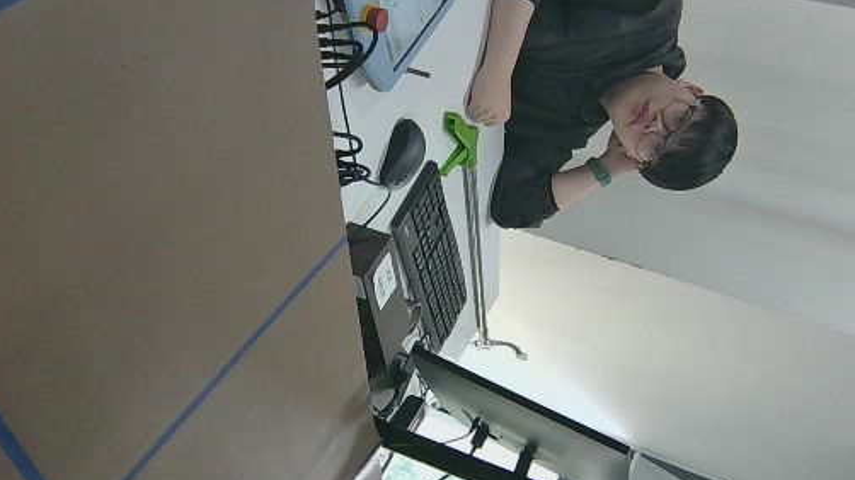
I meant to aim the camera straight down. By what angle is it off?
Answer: 68°
